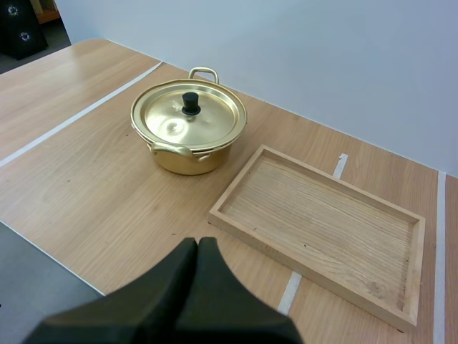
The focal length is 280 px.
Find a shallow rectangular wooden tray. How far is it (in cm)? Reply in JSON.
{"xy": [232, 188], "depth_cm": 38.8}
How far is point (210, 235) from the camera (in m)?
0.363
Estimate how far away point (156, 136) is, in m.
0.374
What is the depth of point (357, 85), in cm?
46.5
